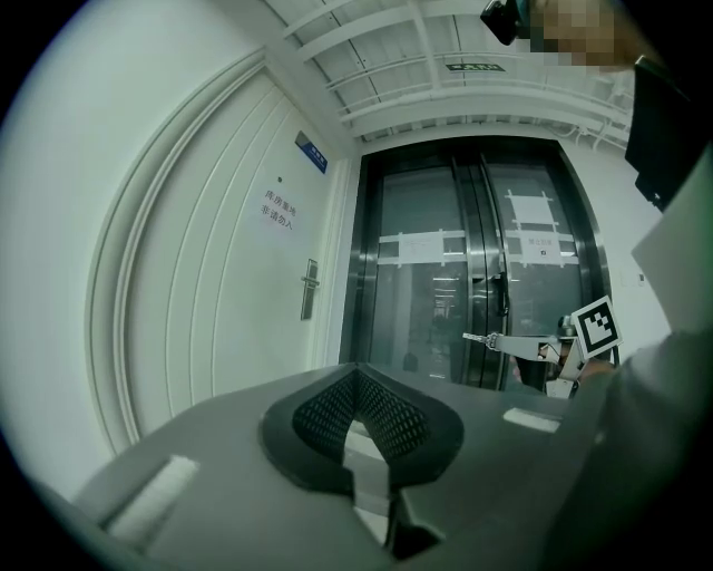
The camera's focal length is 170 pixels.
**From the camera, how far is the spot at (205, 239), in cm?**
about 43.2cm

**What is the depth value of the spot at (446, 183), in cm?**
about 116.4cm

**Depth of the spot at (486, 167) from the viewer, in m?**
about 0.967m

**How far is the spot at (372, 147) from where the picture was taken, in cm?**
about 142.8cm

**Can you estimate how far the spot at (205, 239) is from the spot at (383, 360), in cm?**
about 120.1cm

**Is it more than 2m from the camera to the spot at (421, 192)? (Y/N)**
N

